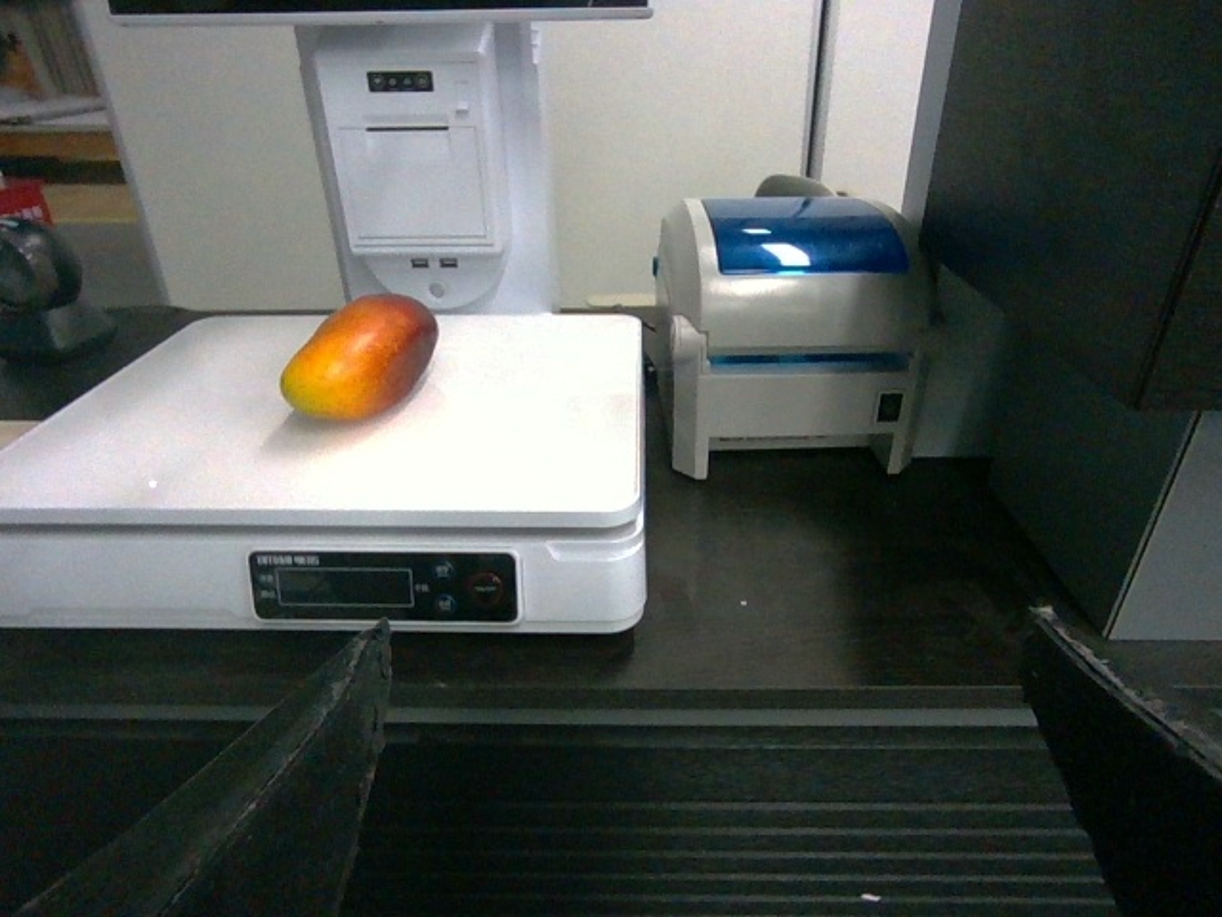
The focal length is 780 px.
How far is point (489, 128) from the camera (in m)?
0.571
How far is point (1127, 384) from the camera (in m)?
0.289
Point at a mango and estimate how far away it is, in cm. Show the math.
Location: (359, 356)
Endpoints: (323, 321), (401, 400)
Size in the image = sqrt((401 - 323)^2 + (400 - 321)^2) = 111 px
Physical size: about 6.1 cm
Distance = focal length * physical size / size in the image = 780 * 6.1 / 111 = 42.9 cm
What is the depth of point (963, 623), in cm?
42.8
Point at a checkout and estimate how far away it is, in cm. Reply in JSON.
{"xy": [726, 805], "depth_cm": 42.0}
